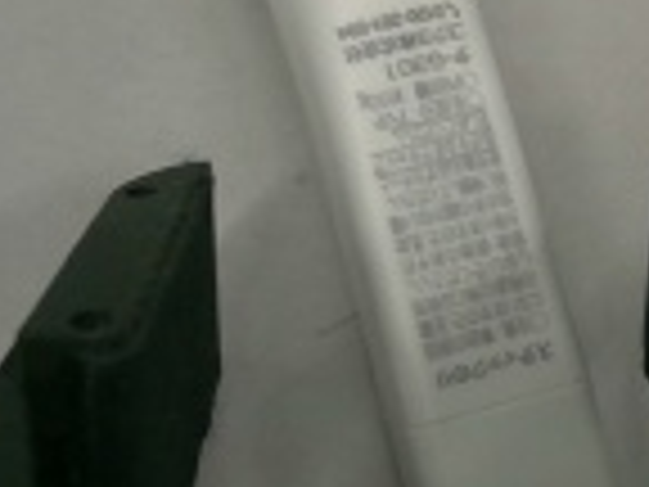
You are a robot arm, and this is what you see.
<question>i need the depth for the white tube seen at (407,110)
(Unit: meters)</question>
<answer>0.099m</answer>
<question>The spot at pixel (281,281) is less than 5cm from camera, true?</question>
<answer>No</answer>
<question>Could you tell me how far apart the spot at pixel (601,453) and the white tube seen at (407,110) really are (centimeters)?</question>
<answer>3.9cm</answer>
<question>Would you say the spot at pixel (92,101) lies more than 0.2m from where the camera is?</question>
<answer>No</answer>
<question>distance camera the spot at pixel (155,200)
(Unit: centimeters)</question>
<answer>8.8cm</answer>
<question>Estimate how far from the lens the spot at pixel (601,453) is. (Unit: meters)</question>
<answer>0.097m</answer>
